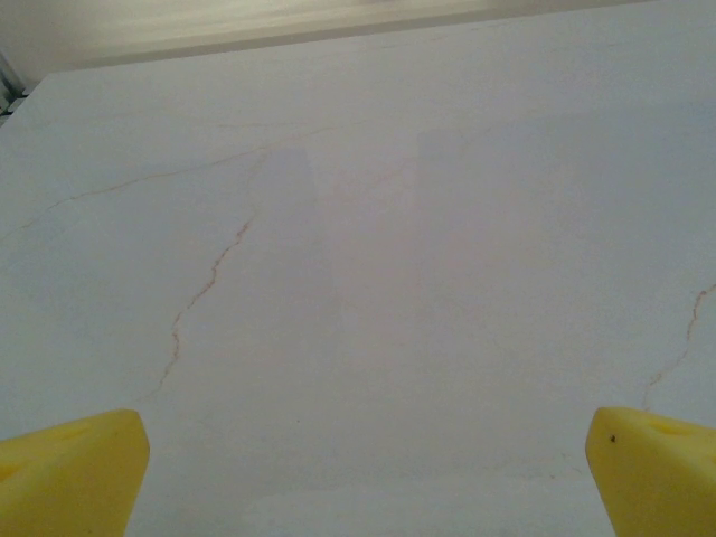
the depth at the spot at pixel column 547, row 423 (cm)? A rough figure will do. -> Somewhere near 15 cm.
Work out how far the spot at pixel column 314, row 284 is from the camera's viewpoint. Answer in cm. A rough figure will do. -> The camera is 20 cm from the spot at pixel column 314, row 284.
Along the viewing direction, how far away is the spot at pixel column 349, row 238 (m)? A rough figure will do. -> I'd say 0.22 m.
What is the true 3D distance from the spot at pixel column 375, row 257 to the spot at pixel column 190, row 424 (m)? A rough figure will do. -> I get 0.11 m.
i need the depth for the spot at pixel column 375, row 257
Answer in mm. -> About 209 mm.
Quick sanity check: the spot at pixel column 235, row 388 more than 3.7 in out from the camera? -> Yes
